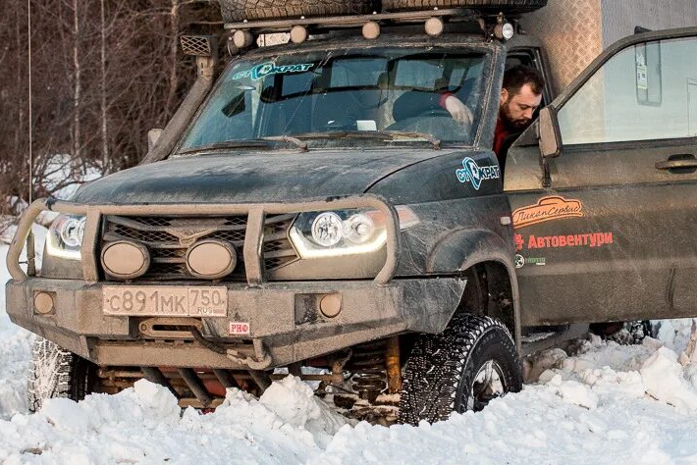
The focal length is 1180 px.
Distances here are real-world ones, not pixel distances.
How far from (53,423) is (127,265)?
0.72 m

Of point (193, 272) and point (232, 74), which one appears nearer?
point (193, 272)

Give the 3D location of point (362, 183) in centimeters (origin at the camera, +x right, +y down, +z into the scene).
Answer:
(6, -21, 511)

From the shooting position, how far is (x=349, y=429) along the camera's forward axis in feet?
15.7

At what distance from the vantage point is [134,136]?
20532 millimetres

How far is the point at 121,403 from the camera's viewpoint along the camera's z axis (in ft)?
16.9

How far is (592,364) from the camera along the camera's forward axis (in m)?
7.14

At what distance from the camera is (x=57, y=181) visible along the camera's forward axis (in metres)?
16.3

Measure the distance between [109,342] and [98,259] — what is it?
39 centimetres

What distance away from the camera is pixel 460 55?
6.50m

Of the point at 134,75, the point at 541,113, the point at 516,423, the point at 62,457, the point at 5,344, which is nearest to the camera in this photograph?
the point at 62,457

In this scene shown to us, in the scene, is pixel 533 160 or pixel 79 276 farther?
pixel 533 160

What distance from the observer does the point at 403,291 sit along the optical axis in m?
4.92

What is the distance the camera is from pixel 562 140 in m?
6.28

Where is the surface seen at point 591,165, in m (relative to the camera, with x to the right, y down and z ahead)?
(1.30, -0.36, 6.29)

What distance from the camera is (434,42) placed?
657 centimetres

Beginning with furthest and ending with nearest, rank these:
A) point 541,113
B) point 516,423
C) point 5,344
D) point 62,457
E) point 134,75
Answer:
point 134,75 → point 5,344 → point 541,113 → point 516,423 → point 62,457

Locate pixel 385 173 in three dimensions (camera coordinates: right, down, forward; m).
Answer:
(0.16, -0.27, 5.26)

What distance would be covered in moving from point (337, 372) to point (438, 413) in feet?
1.59

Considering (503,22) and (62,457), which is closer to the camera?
(62,457)

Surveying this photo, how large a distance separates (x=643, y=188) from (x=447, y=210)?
4.46 feet

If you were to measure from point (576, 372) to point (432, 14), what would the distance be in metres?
2.27

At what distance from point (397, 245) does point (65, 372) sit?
1872 millimetres
